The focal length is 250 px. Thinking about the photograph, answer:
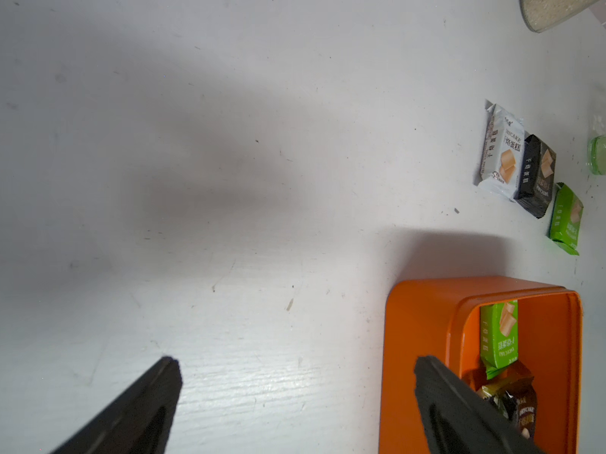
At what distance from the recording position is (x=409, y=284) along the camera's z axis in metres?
0.208

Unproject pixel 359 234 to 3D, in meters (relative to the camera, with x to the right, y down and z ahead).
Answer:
(0.043, 0.005, 0.195)

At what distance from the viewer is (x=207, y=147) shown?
0.145 m

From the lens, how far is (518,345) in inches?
10.48

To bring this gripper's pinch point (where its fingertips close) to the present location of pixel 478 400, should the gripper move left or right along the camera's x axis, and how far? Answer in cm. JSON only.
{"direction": "right", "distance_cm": 5.0}

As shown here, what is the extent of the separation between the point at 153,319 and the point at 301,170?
0.119 m

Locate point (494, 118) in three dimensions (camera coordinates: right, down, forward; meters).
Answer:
(0.198, -0.105, 0.264)

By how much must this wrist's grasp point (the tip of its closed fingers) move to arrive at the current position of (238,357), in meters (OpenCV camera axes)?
(-0.038, 0.026, 0.060)

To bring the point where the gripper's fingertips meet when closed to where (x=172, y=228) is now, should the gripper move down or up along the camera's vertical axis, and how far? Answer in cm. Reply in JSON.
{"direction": "up", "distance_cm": 4.8}

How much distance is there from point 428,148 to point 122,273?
24.4 cm

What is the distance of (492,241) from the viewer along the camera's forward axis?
27.6 centimetres

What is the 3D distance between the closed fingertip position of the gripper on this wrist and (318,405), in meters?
0.111

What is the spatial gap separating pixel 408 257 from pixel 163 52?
21.6cm

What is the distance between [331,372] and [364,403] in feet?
0.141

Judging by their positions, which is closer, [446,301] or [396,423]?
[446,301]

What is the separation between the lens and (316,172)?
17.8 centimetres

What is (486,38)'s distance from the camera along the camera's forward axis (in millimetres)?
266

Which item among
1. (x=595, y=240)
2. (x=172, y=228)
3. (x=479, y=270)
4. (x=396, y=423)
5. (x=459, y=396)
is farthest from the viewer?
(x=595, y=240)

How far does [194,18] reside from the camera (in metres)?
0.140

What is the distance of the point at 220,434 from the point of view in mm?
152

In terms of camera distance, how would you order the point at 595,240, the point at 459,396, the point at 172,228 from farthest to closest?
the point at 595,240 → the point at 172,228 → the point at 459,396

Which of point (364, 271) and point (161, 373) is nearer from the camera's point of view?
point (161, 373)

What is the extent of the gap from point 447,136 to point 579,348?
0.696ft

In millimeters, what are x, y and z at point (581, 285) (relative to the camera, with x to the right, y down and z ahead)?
(412, 81, 383)

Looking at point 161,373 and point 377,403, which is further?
point 377,403

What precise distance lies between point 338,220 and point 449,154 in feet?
0.454

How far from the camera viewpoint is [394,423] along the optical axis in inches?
7.68
